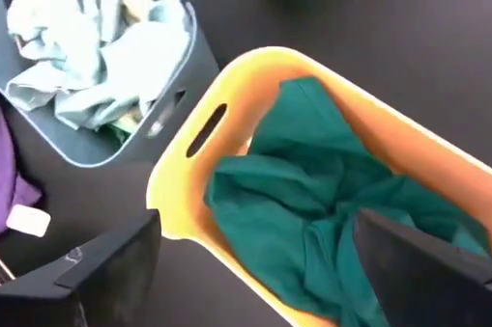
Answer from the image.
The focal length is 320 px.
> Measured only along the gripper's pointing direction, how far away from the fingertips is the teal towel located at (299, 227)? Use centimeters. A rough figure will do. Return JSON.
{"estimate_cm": 16}
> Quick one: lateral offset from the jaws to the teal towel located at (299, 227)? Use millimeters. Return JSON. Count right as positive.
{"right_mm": 49}
